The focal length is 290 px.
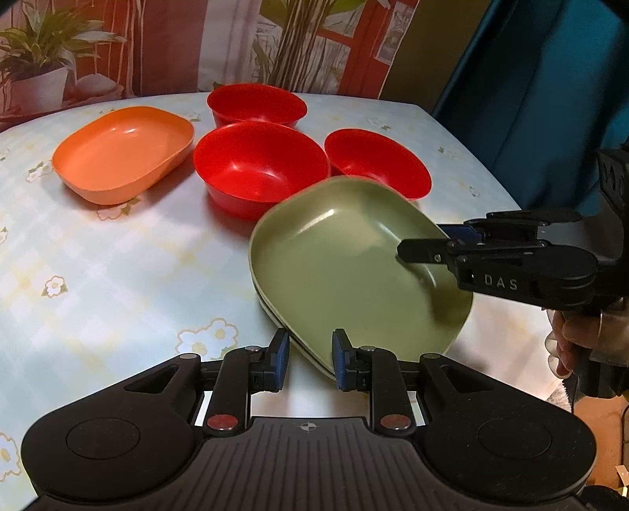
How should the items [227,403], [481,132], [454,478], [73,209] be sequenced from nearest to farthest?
[454,478] < [227,403] < [73,209] < [481,132]

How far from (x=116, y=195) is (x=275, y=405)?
0.707 feet

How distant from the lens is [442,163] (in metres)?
0.434

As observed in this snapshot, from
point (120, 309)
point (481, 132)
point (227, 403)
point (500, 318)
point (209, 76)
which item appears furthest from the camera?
point (481, 132)

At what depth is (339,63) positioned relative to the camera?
19.44 inches

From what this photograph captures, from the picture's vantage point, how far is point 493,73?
1.473ft

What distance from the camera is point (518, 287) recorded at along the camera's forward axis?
12.7 centimetres

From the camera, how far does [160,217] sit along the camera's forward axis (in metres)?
0.238

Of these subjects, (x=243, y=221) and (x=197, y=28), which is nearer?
(x=243, y=221)

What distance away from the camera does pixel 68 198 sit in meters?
0.220

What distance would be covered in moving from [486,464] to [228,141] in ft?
0.964

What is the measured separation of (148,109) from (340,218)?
0.886 feet

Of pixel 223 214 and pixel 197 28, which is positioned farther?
pixel 197 28

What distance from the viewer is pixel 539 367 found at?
0.810 feet

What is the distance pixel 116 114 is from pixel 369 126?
0.379m

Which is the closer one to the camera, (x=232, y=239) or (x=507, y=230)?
(x=507, y=230)

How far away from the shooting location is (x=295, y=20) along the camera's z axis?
398 mm

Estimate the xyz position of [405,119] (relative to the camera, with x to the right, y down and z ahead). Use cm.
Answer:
(19.4, -29.1, 51.4)

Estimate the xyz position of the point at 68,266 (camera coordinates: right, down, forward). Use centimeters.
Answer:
(-20.1, 0.1, 18.5)

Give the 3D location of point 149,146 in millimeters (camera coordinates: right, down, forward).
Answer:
(-181, -135, 280)

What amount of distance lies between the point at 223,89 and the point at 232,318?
0.927ft

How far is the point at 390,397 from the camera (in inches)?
2.74

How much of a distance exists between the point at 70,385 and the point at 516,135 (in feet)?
2.303
